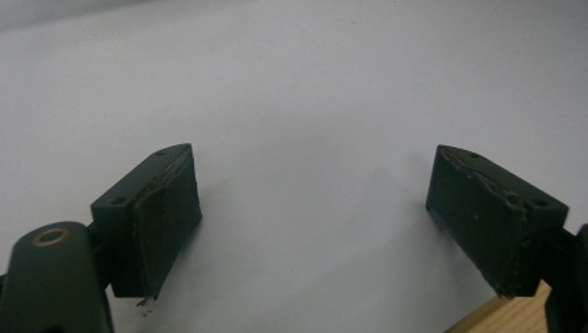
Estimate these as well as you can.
Of pixel (379,251) and pixel (537,253), nearest the camera position is pixel (537,253).
The wooden table seen at (506,319) sits 7.9 cm from the camera.
The camera is separated from pixel (40,70) by 14.3 cm.
The range from the camera to pixel (262,15) is 17.3 cm.
Pixel (323,232) has a depth from the camera of 10.1 cm.
The z-distance from the camera to pixel (287,254) is 9.7 cm.
The distance from the camera to pixel (474,274) is 9.5 cm.
The 3D distance between pixel (40,70) and pixel (379,251) comes to 17.3 cm.
